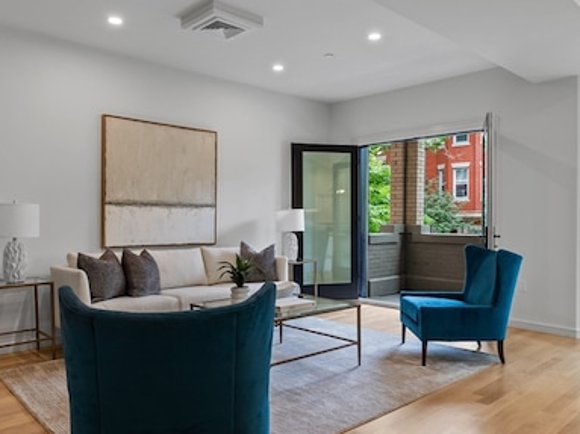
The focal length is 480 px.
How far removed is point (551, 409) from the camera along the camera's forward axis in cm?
286

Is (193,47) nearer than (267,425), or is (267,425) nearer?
(267,425)

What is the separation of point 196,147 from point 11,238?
80.6 inches

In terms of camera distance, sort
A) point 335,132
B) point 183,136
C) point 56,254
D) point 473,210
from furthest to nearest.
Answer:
point 473,210 > point 335,132 > point 183,136 > point 56,254

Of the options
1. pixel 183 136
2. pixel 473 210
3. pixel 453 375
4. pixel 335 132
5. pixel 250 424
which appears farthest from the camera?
pixel 473 210

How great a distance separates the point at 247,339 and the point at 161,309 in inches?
101

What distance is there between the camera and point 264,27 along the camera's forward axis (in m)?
4.09

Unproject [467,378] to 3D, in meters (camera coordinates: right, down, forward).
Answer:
(1.26, 1.15, 3.40)

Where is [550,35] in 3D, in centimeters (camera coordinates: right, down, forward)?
(192, -133, 356)

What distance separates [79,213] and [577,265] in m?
4.74

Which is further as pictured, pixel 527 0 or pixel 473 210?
pixel 473 210

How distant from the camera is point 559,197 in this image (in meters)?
4.71

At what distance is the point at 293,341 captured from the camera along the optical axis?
14.4 ft

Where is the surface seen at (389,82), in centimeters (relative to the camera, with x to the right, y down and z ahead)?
(119, -160, 577)

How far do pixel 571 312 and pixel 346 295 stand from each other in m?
2.69

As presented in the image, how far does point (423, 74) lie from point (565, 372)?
3.40 m

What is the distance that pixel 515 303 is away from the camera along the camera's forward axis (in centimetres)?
504

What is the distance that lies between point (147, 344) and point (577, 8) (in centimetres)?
327

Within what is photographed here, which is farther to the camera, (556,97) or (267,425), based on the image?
(556,97)

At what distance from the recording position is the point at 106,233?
15.3 ft

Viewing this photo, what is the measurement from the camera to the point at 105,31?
4174 millimetres

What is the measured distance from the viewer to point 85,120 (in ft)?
15.0

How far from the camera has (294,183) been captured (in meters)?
6.35
